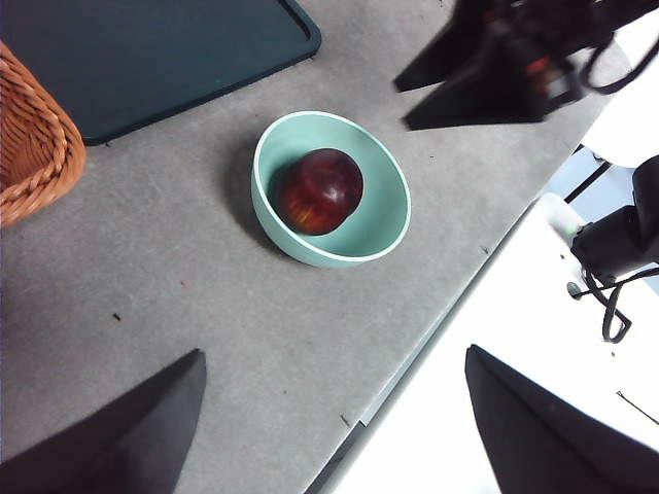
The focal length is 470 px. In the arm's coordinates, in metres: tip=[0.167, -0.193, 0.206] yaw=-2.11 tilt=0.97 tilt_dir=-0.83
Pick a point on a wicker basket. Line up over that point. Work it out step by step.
Wicker basket: pixel (32, 154)
Where the gripper would land: (213, 456)
Offset right in the image ≈ -0.127 m
Offset up in the image ≈ 0.138 m
Image right, in the arm's axes = (cos(yaw), sin(yaw)) = (cos(-2.11), sin(-2.11)) = (-0.513, -0.858)
Image up, in the arm's axes = (-sin(yaw), cos(yaw)) = (0.858, -0.513)
Move = offset right × image right + offset up × image up = -0.127 × (-0.513, -0.858) + 0.138 × (0.858, -0.513) = (0.184, 0.038) m
New position = tip + move = (0.167, -0.193) + (0.184, 0.038) = (0.351, -0.155) m
Length of the move = √(0.184² + 0.038²) = 0.188 m
Lined up to begin with (within 0.02 m)? 0.188 ≥ 0.02, so no
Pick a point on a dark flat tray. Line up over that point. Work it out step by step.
Dark flat tray: pixel (154, 53)
Where the gripper would land: (213, 456)
Offset right in the image ≈ -0.089 m
Offset up in the image ≈ 0.283 m
Image right, in the arm's axes = (cos(yaw), sin(yaw)) = (cos(-2.11), sin(-2.11)) = (-0.513, -0.858)
Image up, in the arm's axes = (-sin(yaw), cos(yaw)) = (0.858, -0.513)
Move = offset right × image right + offset up × image up = -0.089 × (-0.513, -0.858) + 0.283 × (0.858, -0.513) = (0.288, -0.069) m
New position = tip + move = (0.167, -0.193) + (0.288, -0.069) = (0.455, -0.262) m
Length of the move = √(0.288² + (-0.069)²) = 0.296 m
Lined up to begin with (within 0.02 m)? 0.296 ≥ 0.02, so no
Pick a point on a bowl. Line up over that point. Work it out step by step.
Bowl: pixel (383, 210)
Where the gripper would land: (213, 456)
Offset right in the image ≈ 0.101 m
Offset up in the image ≈ 0.177 m
Image right, in the arm's axes = (cos(yaw), sin(yaw)) = (cos(-2.11), sin(-2.11)) = (-0.513, -0.858)
Image up, in the arm's axes = (-sin(yaw), cos(yaw)) = (0.858, -0.513)
Move = offset right × image right + offset up × image up = 0.101 × (-0.513, -0.858) + 0.177 × (0.858, -0.513) = (0.100, -0.177) m
New position = tip + move = (0.167, -0.193) + (0.100, -0.177) = (0.267, -0.370) m
Length of the move = √(0.100² + (-0.177)²) = 0.203 m
Lined up to begin with (within 0.02 m)? 0.203 ≥ 0.02, so no
